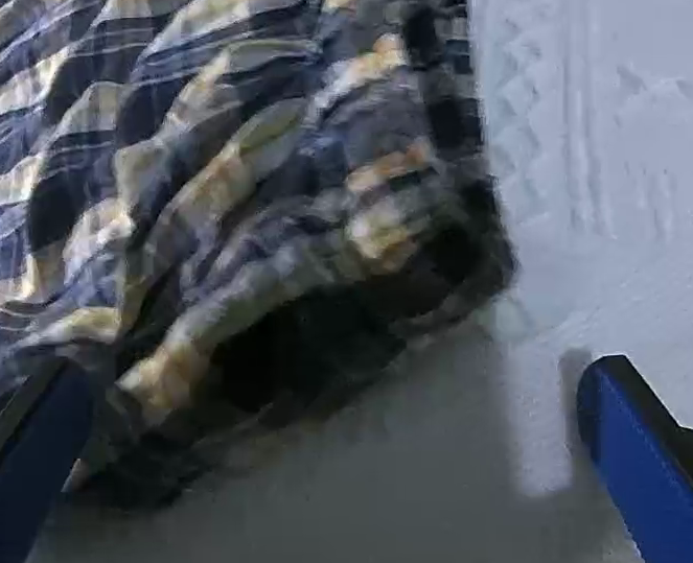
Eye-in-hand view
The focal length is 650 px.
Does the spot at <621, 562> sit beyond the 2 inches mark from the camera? yes
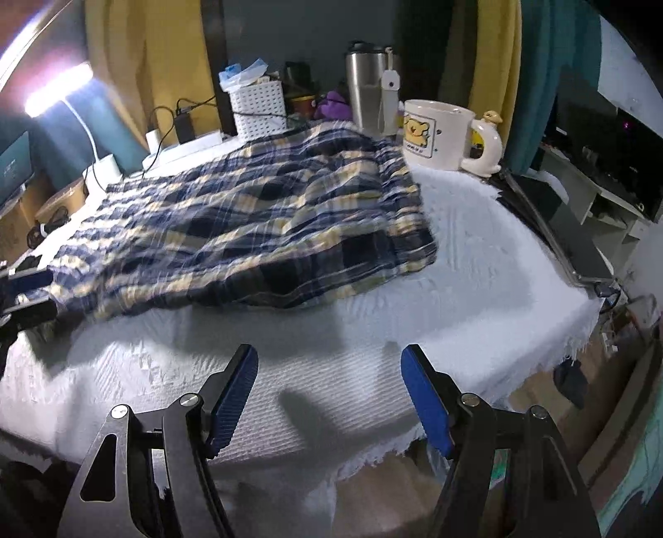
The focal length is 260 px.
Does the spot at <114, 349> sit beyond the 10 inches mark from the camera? no
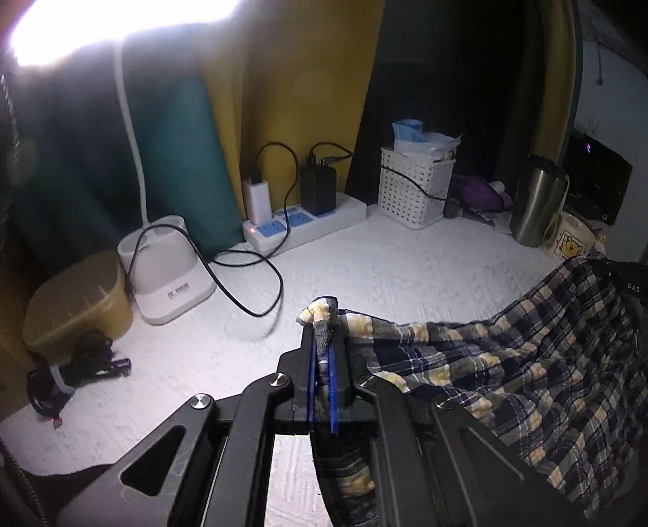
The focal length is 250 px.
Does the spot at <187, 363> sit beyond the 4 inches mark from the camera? yes
